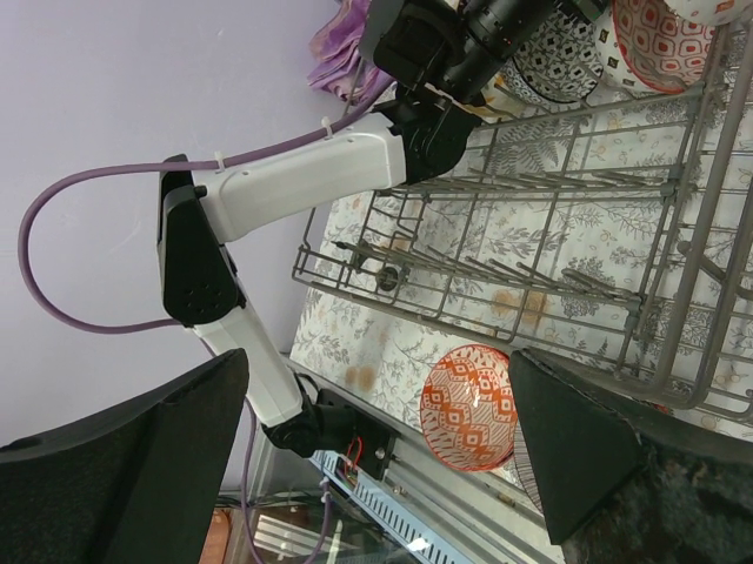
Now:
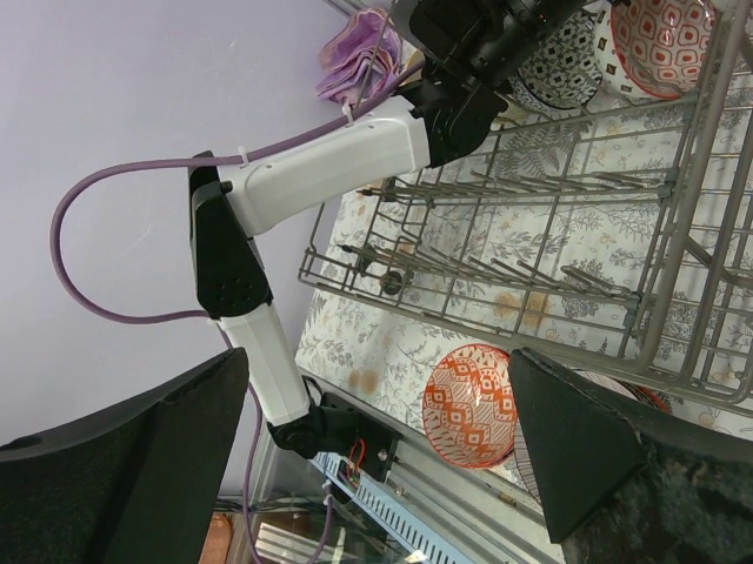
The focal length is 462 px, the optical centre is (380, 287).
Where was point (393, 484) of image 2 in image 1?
[391, 483]
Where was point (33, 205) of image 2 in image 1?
[18, 202]
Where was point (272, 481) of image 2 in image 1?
[270, 475]
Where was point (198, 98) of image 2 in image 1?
[186, 89]
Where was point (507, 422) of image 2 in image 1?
[506, 423]
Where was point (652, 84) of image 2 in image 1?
[654, 76]
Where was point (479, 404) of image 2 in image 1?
[477, 405]
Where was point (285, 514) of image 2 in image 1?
[283, 508]
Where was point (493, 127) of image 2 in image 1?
[490, 120]
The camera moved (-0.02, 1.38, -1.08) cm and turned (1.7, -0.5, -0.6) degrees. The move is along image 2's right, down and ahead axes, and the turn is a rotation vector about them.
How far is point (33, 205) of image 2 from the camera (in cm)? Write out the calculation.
Same point in image 1: (18, 202)
Lens distortion: small
Corrected for the turn = (18, 202) rotated by (-1.7, 0.5, 0.6) degrees = (27, 213)
Shift in y = 213 - 205 = 8 px, too small to triangulate
Estimated depth ≈ 69.9 cm
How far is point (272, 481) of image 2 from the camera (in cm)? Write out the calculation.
Same point in image 1: (270, 475)
Lens distortion: small
Corrected for the turn = (270, 475) rotated by (-1.7, 0.5, 0.6) degrees = (271, 490)
Shift in y = 490 - 481 = 9 px, too small to triangulate
Estimated depth ≈ 90.4 cm
